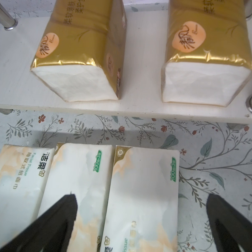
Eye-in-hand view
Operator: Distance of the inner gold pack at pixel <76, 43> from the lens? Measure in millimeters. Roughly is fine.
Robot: ~155mm
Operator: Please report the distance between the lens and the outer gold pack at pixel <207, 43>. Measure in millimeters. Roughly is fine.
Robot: ~116mm
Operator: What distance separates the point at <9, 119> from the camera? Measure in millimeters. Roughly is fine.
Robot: ~336mm
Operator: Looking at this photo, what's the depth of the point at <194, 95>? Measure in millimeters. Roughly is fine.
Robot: ~163mm
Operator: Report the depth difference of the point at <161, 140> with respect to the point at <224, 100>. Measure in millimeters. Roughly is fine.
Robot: ~86mm
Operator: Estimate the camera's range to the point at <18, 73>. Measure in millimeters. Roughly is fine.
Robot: ~280mm
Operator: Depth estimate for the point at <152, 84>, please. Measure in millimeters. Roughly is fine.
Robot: ~208mm
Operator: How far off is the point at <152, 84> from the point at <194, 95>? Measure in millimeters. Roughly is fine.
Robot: ~68mm
